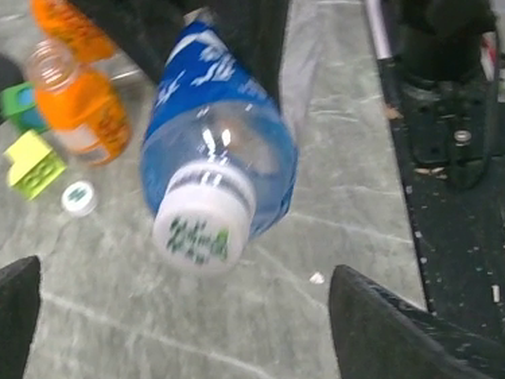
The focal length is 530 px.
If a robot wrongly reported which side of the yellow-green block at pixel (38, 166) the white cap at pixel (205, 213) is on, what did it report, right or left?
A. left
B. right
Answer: A. left
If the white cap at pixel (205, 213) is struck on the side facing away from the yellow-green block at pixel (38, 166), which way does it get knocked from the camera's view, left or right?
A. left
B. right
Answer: A. left
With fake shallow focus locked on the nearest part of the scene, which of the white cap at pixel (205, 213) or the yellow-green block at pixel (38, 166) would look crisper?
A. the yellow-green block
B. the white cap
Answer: B. the white cap
